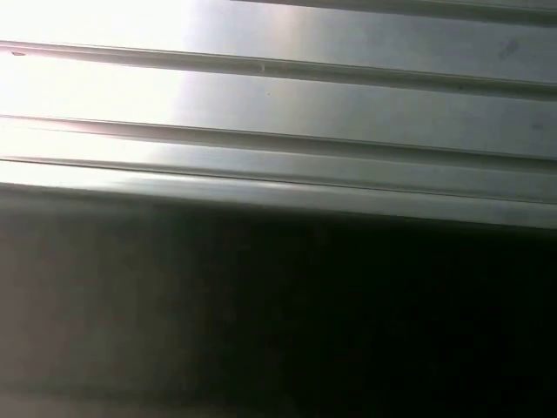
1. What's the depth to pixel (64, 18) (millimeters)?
181
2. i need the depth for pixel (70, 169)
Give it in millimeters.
182
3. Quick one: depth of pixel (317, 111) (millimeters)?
187
